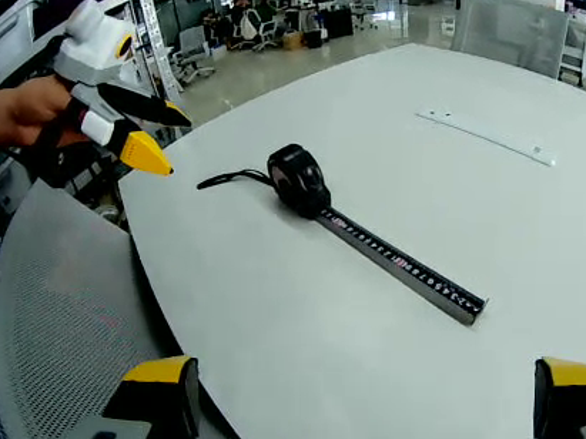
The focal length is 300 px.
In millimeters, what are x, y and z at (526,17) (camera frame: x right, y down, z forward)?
(765, -730, 642)

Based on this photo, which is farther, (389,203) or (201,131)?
(201,131)

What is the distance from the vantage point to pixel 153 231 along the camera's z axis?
477 mm

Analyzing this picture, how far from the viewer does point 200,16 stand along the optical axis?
4.92 meters

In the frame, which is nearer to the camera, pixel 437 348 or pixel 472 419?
pixel 472 419

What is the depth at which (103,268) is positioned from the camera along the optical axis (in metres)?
0.35

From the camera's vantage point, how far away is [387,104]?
2.008ft

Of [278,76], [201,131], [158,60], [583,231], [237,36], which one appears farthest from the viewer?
[237,36]

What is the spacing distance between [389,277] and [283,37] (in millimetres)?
4838

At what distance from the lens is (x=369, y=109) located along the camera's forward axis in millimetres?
607

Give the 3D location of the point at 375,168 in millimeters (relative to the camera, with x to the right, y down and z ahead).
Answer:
(125, -78, 448)

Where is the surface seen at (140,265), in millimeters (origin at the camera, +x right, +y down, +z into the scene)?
(-259, 75, 459)

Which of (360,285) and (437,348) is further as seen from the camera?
(360,285)

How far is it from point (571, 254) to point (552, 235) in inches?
1.44

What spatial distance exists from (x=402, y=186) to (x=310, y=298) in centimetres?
21.1

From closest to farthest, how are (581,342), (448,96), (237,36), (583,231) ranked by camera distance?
(581,342) < (583,231) < (448,96) < (237,36)

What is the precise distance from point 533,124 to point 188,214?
68.4 centimetres

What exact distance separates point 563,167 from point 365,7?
18.997 ft

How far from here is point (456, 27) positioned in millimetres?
894

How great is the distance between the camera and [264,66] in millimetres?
3740

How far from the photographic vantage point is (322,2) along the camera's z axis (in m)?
4.15

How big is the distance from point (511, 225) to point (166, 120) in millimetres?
450

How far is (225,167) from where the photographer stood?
1.829 ft
